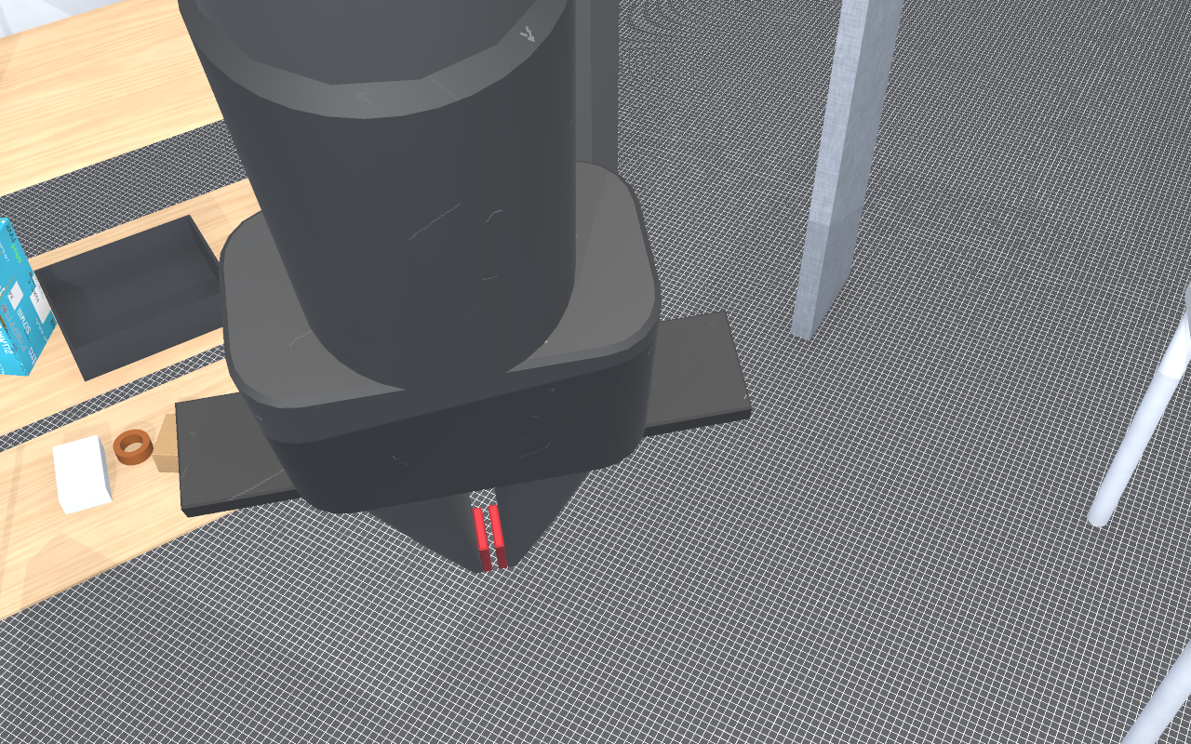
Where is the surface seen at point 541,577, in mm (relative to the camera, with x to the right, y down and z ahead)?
(-72, 272, 1657)

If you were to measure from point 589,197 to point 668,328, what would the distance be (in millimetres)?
56

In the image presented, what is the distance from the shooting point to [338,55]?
5.02 inches

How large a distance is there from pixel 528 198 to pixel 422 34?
0.04m

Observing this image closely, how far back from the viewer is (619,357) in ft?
0.68

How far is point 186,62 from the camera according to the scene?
1.39 metres

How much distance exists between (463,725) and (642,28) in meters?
1.54

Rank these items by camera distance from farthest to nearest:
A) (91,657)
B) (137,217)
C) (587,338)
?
(137,217), (91,657), (587,338)

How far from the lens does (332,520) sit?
5.648ft

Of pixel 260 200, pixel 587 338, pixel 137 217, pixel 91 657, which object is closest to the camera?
pixel 260 200

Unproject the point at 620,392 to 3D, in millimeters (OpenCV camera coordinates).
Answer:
(4, 4, 219)

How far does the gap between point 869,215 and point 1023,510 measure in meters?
0.63

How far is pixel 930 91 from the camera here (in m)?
2.38

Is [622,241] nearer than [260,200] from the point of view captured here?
No

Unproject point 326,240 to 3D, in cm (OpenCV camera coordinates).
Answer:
(-3.4, -1.7, 15.9)

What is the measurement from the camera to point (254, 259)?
20.9cm

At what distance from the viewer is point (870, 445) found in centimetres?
180.5

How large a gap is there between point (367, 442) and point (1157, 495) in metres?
1.74

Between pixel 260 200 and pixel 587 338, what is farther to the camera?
pixel 587 338

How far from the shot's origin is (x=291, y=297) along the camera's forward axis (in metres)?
0.21

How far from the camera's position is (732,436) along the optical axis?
1.82 m

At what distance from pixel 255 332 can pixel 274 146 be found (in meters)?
0.07

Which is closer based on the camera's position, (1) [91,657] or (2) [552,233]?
(2) [552,233]
